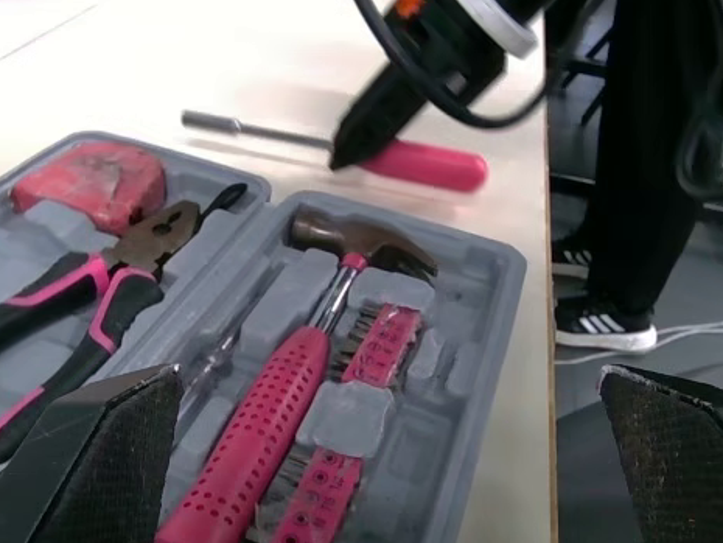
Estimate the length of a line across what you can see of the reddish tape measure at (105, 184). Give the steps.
Real size ≈ 6.2 cm
Opposite edges: (38, 169), (164, 198)
Size in pixels = sqrt((164 - 38)^2 + (198 - 169)^2) = 129 px
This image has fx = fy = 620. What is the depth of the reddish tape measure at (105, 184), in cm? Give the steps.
Depth = focal length * real size / size in pixels = 620 * 6.2 / 129 = 29.8 cm
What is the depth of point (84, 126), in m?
0.370
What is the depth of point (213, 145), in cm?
36.4
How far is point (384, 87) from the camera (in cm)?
30.4
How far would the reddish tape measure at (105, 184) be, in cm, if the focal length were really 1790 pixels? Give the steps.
Depth = focal length * real size / size in pixels = 1790 * 6.2 / 129 = 86.0 cm
